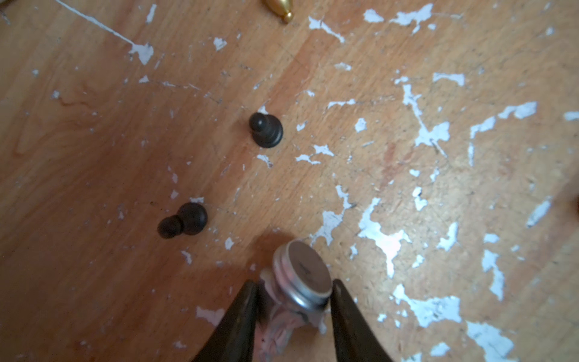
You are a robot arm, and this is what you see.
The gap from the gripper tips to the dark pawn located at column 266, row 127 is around 7.1 cm.
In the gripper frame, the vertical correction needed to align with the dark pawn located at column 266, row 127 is 6.7 cm up.
